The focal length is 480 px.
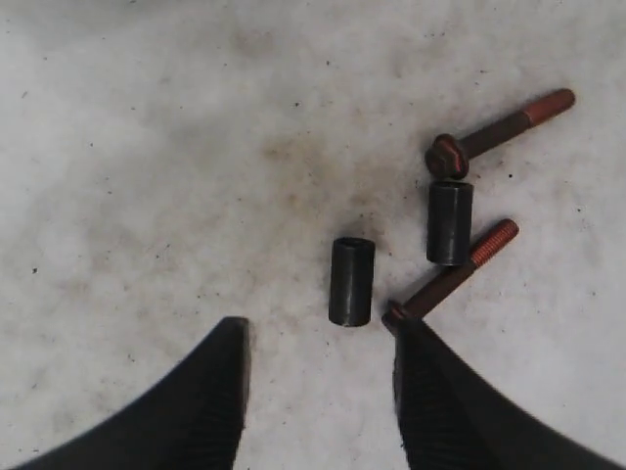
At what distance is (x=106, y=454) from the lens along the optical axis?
0.205 feet

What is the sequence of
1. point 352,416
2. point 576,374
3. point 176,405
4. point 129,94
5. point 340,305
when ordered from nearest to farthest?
point 176,405 → point 129,94 → point 340,305 → point 352,416 → point 576,374

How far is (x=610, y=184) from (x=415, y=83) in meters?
0.112

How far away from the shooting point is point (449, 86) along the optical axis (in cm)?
20.2

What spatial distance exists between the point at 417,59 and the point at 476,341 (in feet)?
0.433

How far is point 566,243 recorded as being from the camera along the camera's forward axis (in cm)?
23.2

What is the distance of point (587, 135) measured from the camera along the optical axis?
0.224m

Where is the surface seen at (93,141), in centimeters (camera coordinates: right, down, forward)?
(-7.8, -2.6, 17.2)

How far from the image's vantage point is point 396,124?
0.200 m

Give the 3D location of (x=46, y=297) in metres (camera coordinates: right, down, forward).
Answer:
(-0.098, 0.030, 0.179)

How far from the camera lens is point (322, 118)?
0.191 meters

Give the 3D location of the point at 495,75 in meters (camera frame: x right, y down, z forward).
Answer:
(0.077, -0.059, 0.207)

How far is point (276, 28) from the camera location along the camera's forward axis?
18.1cm

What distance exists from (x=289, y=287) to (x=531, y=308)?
120 millimetres

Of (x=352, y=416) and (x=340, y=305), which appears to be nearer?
(x=340, y=305)

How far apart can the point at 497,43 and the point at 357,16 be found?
6.3 centimetres

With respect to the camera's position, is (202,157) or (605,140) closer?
(202,157)

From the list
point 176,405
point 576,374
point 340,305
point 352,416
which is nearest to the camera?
point 176,405

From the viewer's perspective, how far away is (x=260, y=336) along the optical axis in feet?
0.664

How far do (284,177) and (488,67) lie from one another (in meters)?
0.099

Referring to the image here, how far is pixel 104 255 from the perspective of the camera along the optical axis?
18.1cm

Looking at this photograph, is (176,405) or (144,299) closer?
(176,405)

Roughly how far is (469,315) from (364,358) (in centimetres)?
5.4
